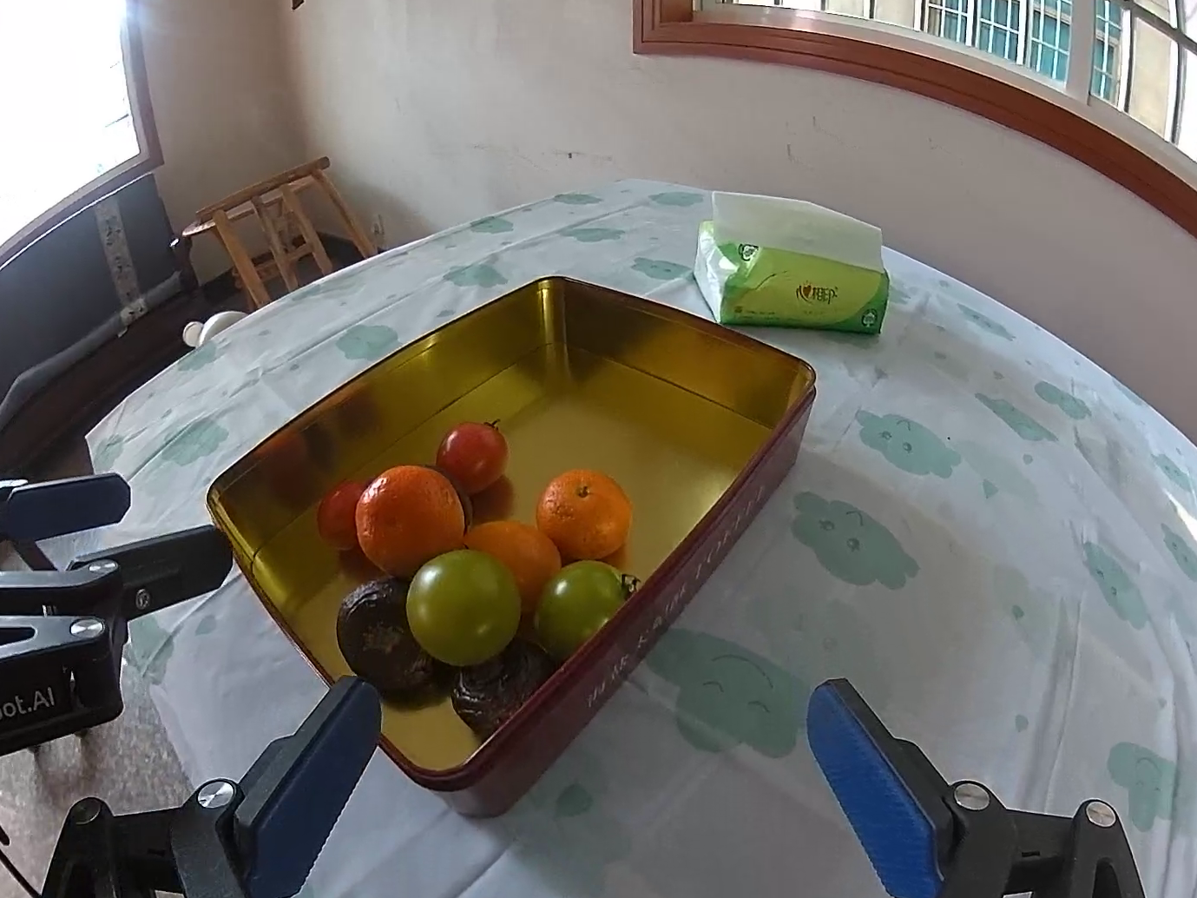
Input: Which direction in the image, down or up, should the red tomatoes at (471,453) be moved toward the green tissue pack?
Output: Up
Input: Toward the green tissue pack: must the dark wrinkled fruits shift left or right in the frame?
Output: Right
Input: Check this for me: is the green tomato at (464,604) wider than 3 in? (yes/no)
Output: No
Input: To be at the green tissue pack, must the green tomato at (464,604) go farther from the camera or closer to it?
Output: Farther
